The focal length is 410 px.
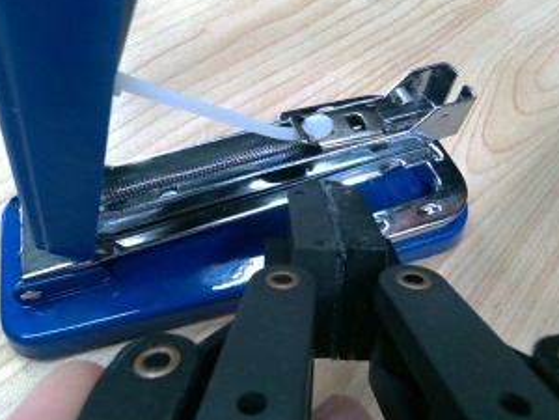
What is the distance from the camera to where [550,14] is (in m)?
0.21

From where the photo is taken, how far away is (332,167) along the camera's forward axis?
0.356 ft

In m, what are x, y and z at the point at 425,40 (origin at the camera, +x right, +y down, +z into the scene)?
(0.069, -0.080, 0.191)

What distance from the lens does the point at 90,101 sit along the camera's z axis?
0.204ft

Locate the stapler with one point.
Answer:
(259, 230)

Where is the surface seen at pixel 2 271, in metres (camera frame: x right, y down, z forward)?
(-0.071, 0.016, 0.103)

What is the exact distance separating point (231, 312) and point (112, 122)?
8.7 cm

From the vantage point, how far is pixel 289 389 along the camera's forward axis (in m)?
0.05

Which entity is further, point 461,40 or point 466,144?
point 461,40

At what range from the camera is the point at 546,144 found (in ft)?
0.51

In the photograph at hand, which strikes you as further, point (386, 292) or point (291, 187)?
point (291, 187)

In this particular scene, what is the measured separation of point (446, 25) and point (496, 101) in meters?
0.06

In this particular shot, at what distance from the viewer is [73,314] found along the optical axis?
0.320 feet

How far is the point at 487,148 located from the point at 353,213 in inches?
3.76

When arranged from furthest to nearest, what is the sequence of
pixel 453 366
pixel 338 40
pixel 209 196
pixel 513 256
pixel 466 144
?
pixel 338 40, pixel 466 144, pixel 513 256, pixel 209 196, pixel 453 366

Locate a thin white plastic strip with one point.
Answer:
(194,105)

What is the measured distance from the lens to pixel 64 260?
9.6 cm

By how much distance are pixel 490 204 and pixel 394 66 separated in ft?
0.25

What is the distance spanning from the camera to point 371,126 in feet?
0.36
